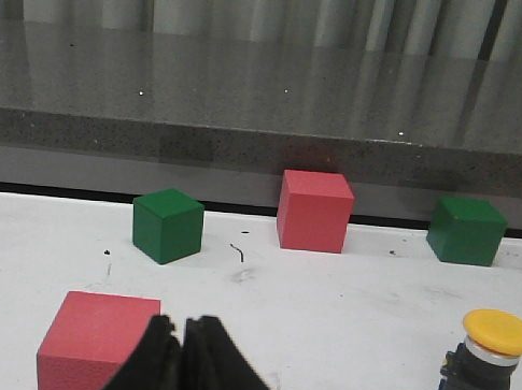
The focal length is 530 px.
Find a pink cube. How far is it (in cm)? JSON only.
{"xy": [316, 199], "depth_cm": 49.2}
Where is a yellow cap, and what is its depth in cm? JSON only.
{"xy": [496, 330], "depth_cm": 31.0}
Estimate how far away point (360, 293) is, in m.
0.460
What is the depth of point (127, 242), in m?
0.512
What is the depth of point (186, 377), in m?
0.109
